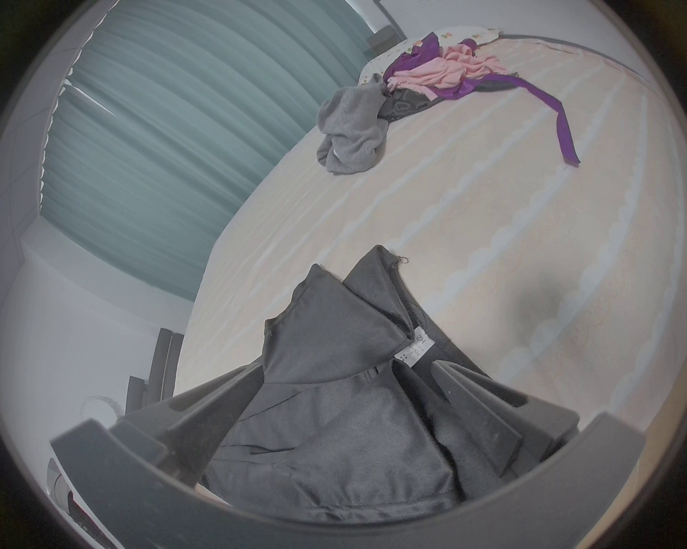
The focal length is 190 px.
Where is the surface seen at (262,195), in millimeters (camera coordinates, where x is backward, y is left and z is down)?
(-807, 387, -381)

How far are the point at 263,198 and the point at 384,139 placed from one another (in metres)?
0.616

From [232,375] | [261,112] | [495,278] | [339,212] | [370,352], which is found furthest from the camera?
[261,112]

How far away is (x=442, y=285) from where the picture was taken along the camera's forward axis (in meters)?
0.148

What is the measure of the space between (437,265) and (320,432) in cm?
19.2

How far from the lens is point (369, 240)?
0.732ft

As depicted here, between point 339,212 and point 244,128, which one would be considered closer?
point 339,212

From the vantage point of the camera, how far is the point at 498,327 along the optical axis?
106mm

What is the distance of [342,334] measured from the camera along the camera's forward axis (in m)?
0.183

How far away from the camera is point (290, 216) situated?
420 mm

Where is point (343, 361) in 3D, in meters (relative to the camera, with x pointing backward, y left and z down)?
(-0.169, 0.000, 0.084)

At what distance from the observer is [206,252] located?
1.668 m

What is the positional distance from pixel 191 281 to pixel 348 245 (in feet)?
8.128

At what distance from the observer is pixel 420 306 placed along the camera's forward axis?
0.500 feet

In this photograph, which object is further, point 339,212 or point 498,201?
point 339,212

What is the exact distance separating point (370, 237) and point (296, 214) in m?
0.236

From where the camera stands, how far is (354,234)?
0.244 meters

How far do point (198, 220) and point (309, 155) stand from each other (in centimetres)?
145.0

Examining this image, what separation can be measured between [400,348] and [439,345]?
0.031 meters

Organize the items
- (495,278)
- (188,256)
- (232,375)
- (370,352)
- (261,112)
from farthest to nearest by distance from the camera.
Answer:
(188,256)
(261,112)
(370,352)
(495,278)
(232,375)

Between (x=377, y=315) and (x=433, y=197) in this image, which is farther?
(x=433, y=197)

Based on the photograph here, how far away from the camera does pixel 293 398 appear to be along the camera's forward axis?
0.188 meters

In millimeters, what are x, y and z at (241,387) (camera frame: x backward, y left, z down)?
(-68, 45, 50)
